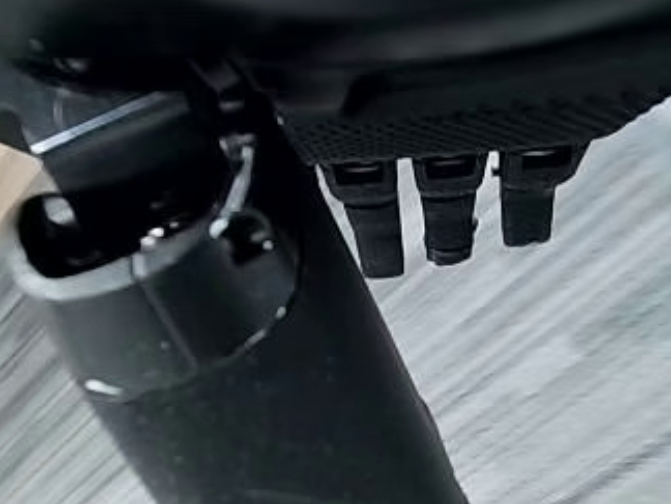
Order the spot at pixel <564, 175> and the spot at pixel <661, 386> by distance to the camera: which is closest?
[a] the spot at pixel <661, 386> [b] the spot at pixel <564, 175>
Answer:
b
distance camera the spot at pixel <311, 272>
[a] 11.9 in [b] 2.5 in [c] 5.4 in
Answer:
b
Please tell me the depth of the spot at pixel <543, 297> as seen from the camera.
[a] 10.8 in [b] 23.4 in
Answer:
b
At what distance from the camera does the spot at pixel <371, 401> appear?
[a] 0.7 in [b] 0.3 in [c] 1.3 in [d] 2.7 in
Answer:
d
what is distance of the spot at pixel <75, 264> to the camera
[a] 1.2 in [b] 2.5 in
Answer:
b
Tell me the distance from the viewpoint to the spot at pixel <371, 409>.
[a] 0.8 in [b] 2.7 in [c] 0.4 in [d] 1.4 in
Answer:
b
